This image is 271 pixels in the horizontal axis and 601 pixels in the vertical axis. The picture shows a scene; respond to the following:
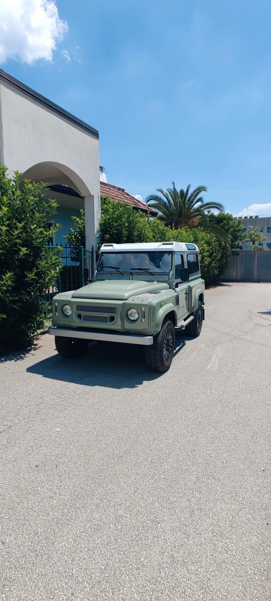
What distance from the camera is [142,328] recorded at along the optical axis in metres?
4.83

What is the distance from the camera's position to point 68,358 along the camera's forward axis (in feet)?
19.6

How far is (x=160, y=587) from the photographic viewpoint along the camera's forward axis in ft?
6.45

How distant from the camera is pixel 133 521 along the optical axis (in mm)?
2448

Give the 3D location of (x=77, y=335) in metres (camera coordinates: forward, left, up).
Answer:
(5.20, 0.84, -0.50)

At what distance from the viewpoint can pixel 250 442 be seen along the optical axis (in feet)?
11.4

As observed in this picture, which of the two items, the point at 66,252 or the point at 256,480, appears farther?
the point at 66,252

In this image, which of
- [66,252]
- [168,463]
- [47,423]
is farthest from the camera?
[66,252]

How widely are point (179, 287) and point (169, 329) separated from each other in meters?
1.22

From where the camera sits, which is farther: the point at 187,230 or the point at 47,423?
the point at 187,230

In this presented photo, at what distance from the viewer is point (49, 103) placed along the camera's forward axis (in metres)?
8.24

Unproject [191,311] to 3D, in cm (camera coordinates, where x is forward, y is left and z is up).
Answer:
(725, -113, -21)

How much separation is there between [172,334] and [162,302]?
710 mm

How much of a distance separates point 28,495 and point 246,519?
5.17 ft

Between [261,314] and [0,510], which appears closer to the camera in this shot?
[0,510]

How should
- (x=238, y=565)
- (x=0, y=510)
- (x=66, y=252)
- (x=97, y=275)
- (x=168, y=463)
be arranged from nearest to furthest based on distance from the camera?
(x=238, y=565)
(x=0, y=510)
(x=168, y=463)
(x=97, y=275)
(x=66, y=252)

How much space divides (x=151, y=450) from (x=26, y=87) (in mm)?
7573

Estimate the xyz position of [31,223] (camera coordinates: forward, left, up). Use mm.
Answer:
(6107, 1782, 1318)

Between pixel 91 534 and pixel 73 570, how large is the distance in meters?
0.28

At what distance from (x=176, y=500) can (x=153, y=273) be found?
4.07 m

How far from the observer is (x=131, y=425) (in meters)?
3.77

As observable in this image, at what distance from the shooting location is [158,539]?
2.29 m

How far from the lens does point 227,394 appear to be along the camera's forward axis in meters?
4.67
